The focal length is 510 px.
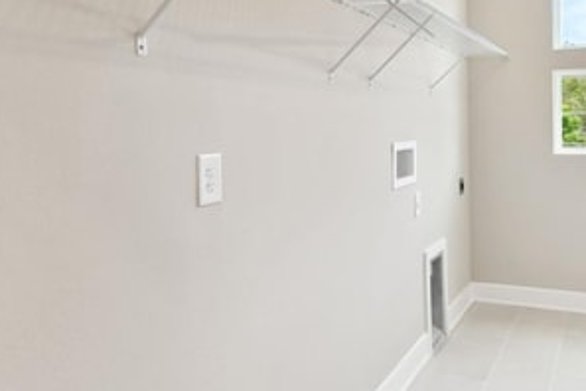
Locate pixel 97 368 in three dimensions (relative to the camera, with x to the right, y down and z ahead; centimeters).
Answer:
(-37, 33, 120)

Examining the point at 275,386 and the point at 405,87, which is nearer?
the point at 275,386

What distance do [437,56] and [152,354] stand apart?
2.26 meters

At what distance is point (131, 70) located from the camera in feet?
3.83

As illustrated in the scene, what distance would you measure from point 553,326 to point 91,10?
3.17 metres

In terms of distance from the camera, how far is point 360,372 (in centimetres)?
221

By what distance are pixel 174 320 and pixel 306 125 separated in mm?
730

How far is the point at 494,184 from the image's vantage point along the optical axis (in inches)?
139

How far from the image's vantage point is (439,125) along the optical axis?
9.76ft

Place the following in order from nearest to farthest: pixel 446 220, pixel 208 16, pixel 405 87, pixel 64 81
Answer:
pixel 64 81 → pixel 208 16 → pixel 405 87 → pixel 446 220

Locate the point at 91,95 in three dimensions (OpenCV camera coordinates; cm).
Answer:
(-38, -21, 110)

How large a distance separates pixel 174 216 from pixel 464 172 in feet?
8.69

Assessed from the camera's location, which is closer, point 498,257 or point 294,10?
point 294,10

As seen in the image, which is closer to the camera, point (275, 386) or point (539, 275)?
point (275, 386)

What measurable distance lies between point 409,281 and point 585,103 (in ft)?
6.03

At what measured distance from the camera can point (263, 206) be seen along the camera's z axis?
160 cm

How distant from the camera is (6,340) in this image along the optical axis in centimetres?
103

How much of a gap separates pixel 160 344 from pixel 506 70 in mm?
2964

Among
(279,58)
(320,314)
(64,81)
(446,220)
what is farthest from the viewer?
(446,220)

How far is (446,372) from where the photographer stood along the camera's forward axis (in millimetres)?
2737

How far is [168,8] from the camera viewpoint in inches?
47.5

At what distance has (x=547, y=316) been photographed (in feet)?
10.9

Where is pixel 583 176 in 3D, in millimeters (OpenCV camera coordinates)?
(1996, -114, 3174)
